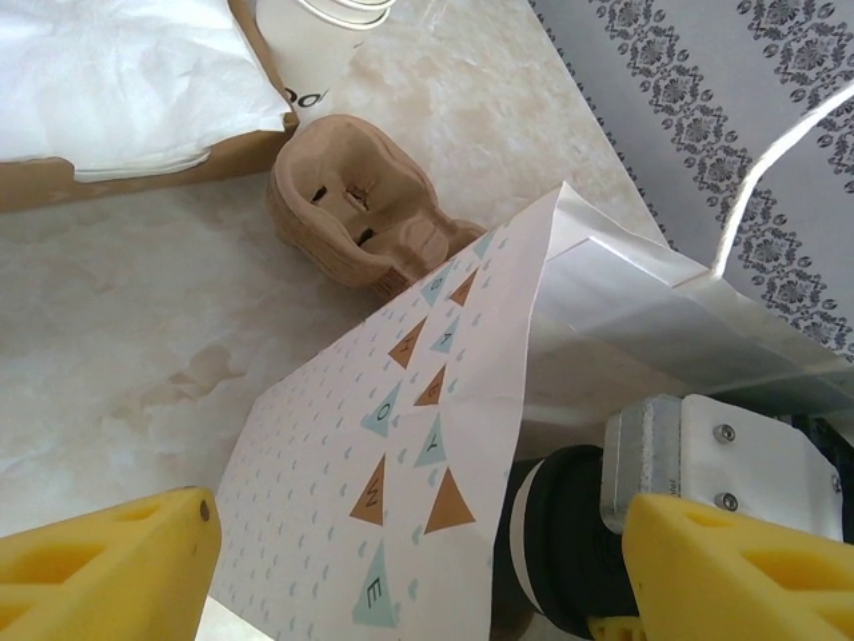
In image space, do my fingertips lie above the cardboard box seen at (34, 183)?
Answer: no
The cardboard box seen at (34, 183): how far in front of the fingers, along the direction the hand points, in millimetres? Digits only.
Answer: 218
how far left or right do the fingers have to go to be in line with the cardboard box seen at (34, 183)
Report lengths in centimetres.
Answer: left 21.2
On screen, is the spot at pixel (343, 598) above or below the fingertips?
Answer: below
